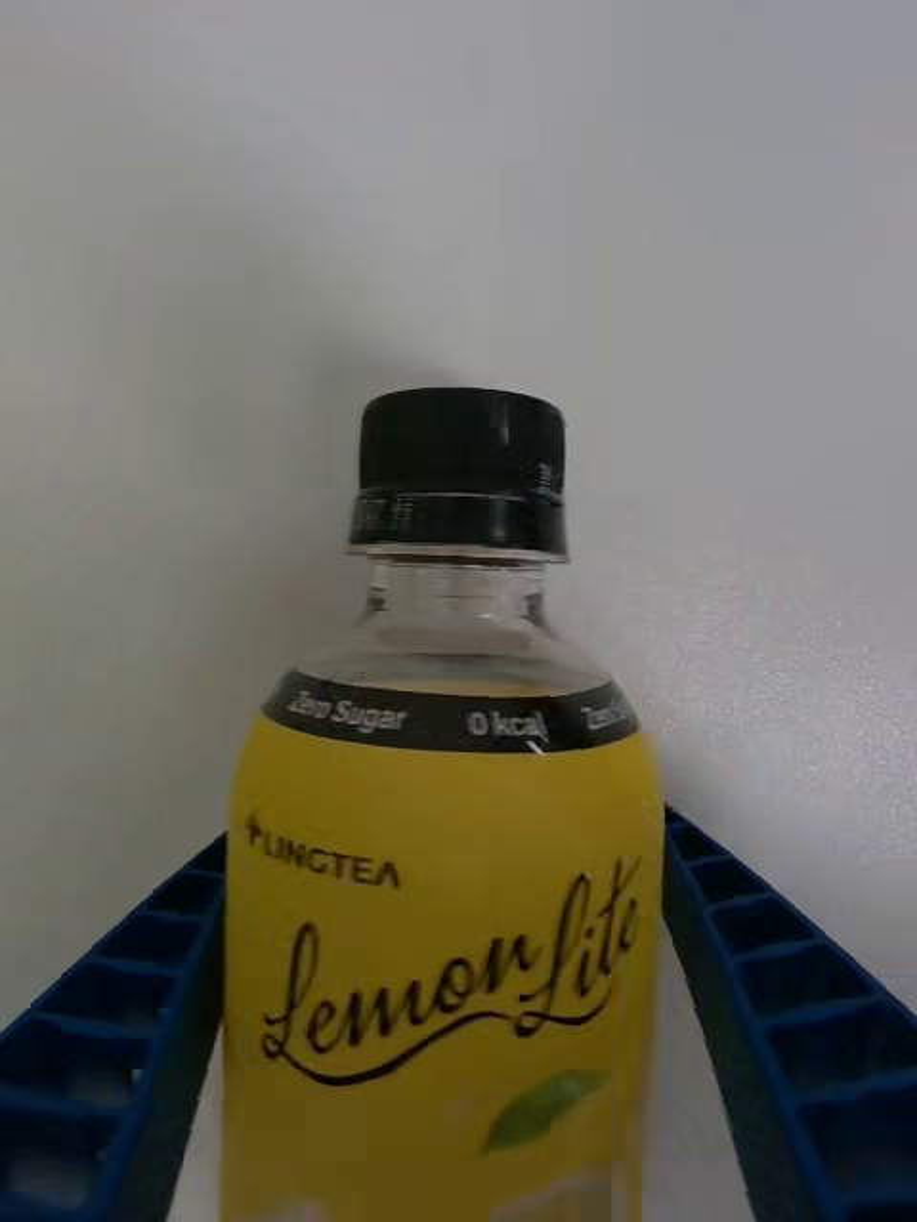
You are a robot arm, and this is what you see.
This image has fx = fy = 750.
Question: depth from camera for the yellow-label bottle at pixel (444, 919)
Report lengths in centimeters. Answer in JSON.
Answer: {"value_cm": 9}

Question: Tell me the width of the black cap at pixel (438, 464) in the real world. Report lengths in centimeters. Answer in JSON.
Answer: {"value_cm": 3}

Question: Please estimate how far the black cap at pixel (438, 464) lies from the yellow-label bottle at pixel (444, 919). Report lengths in centimeters. Answer in JSON.
Answer: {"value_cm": 6}

